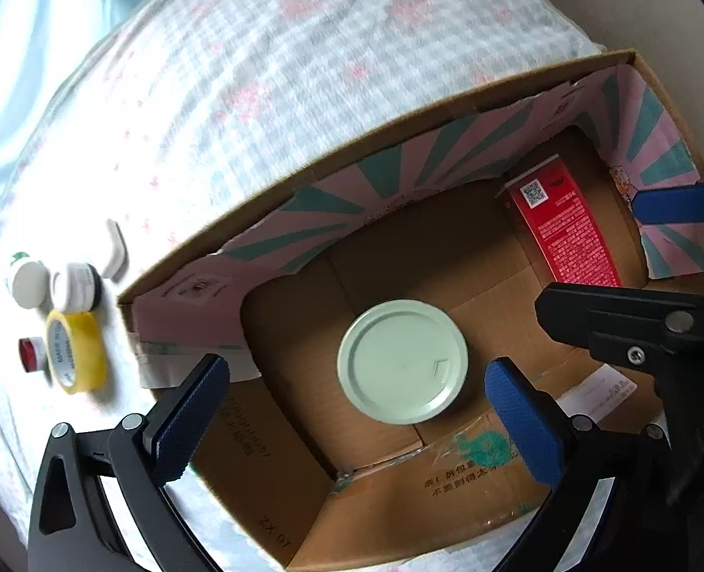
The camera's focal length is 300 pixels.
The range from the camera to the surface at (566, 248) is 137 millimeters.
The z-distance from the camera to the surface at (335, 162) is 103 millimeters.
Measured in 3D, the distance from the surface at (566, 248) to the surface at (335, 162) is 131 millimeters.
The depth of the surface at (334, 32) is 195 millimeters.
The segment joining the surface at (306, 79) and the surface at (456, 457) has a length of 283 millimeters.
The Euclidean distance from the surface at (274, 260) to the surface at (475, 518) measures 167 millimeters.
